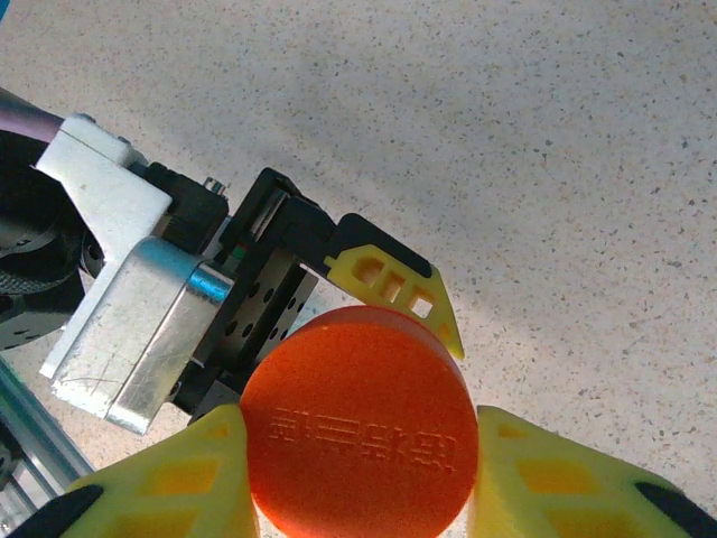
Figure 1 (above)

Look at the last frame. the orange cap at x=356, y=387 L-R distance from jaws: Left: 0.2 centimetres
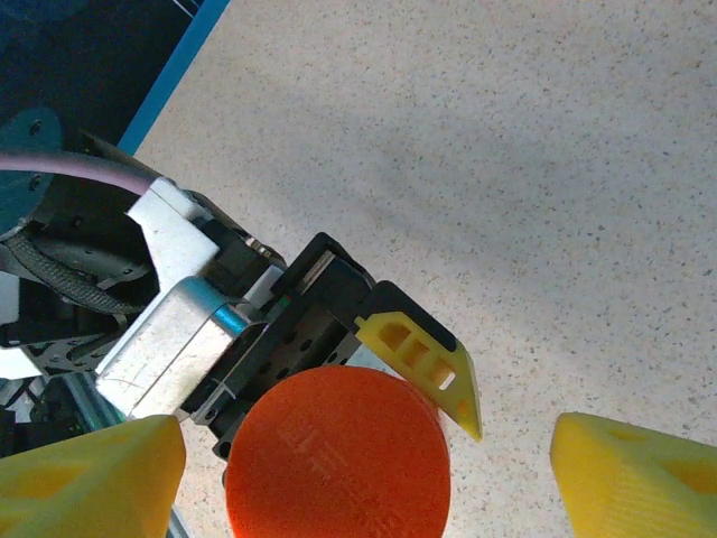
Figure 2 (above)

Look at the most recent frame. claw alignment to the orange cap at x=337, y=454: Left: 0.6 centimetres, down: 0.5 centimetres
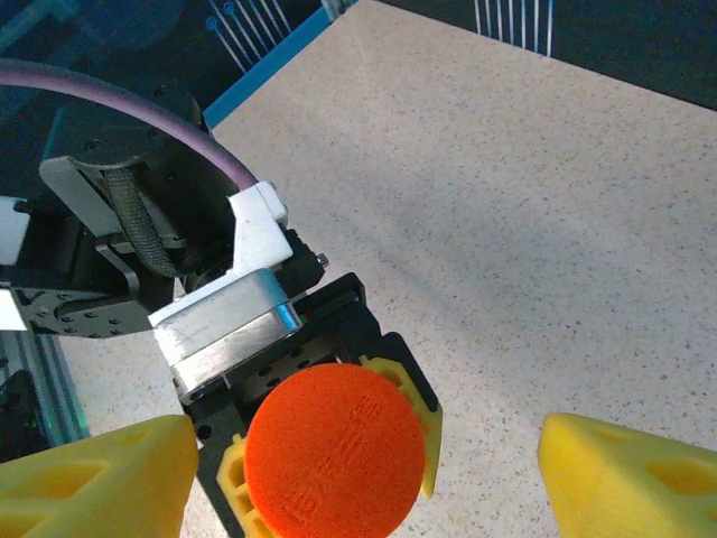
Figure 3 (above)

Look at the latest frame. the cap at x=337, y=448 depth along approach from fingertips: 1.6 centimetres
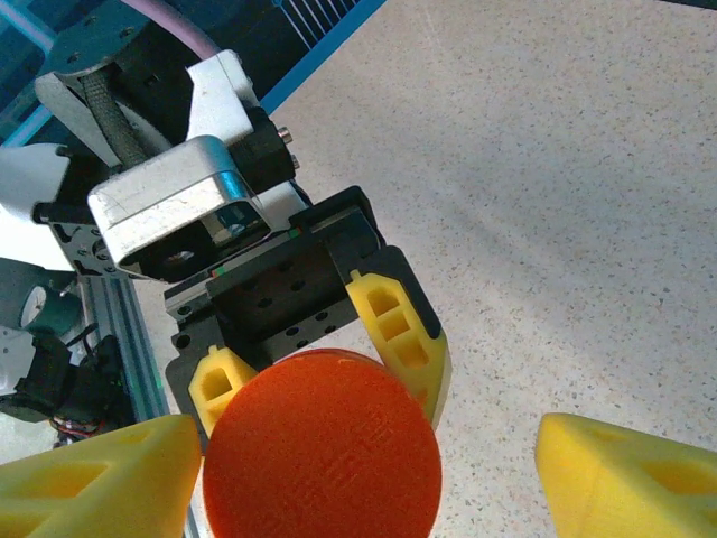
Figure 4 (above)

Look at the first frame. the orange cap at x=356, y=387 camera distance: 8.2 centimetres
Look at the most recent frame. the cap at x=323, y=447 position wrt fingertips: Left: 0.9 centimetres, down: 0.1 centimetres, back: 0.2 centimetres
